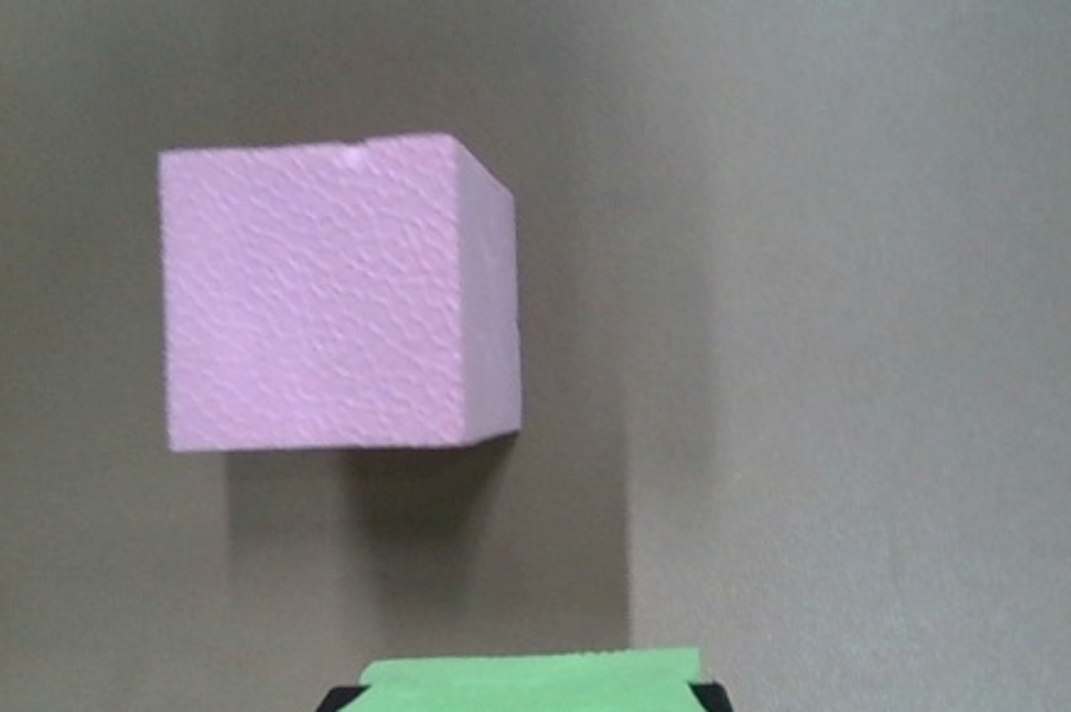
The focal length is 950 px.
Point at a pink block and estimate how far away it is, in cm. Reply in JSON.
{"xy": [342, 300], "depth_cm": 18.3}
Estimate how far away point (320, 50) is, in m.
0.249
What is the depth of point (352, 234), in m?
0.183
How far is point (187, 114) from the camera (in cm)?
25.2
